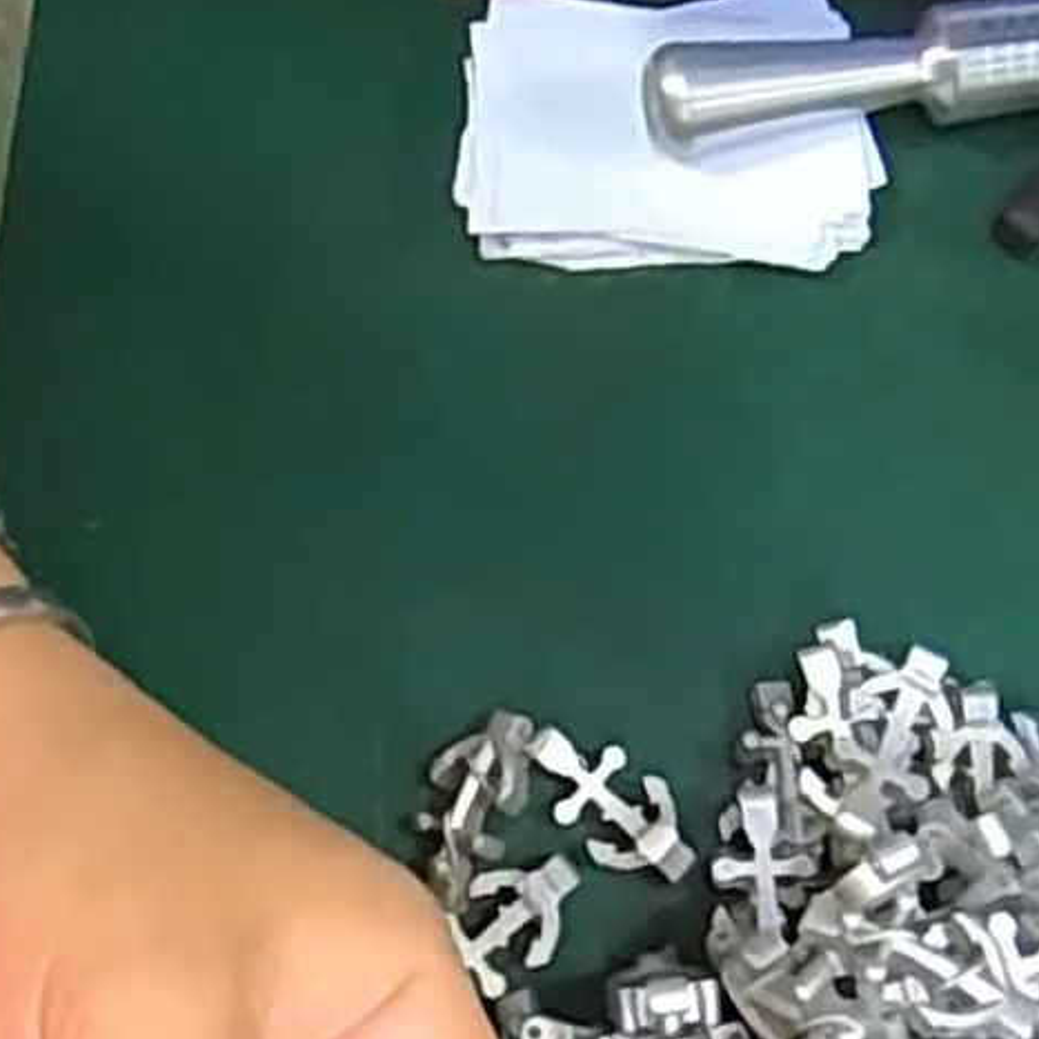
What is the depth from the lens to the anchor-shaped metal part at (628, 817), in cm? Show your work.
Edge pixels: (538, 729), (682, 877)
Physical size across the view ≈ 3.7 cm
Size in pixels = √((682 - 538)² + (877 - 729)²) = 206 px
Focal length ≈ 1510 px
Distance from the camera = focal length · physical size / size in pixels = 1510 · 3.7 / 206 = 27.1 cm
